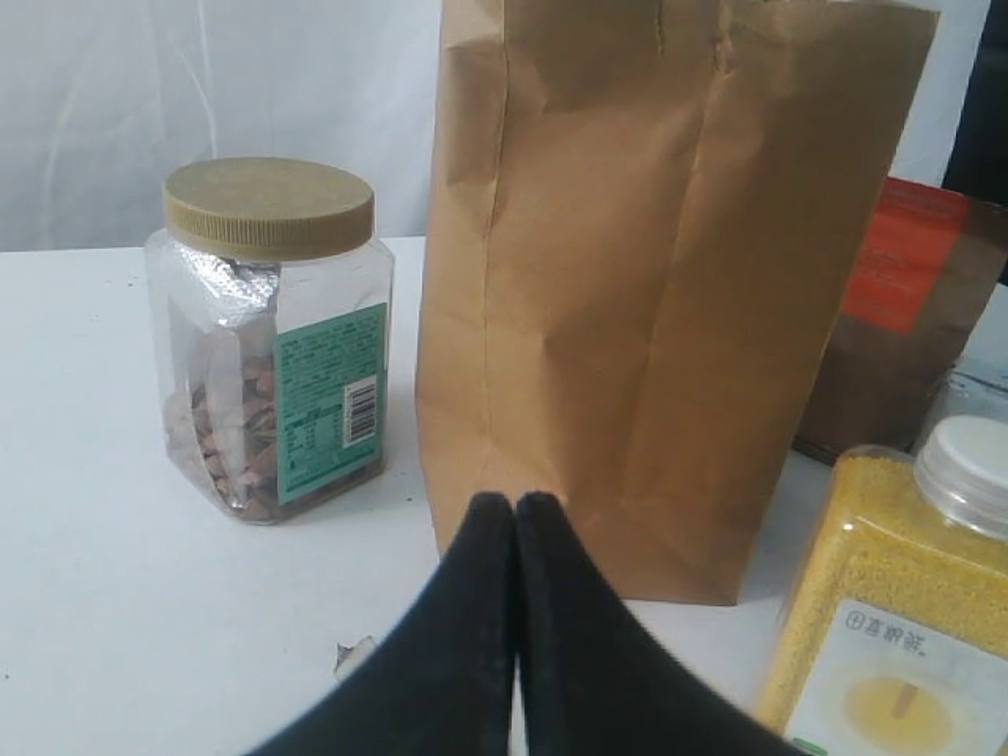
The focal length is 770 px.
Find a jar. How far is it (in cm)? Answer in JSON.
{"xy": [271, 274], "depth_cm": 33.7}
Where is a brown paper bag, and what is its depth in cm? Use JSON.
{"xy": [659, 172], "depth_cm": 27.0}
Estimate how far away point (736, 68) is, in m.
0.253
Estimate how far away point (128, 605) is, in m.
0.339
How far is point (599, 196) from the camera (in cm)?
27.7
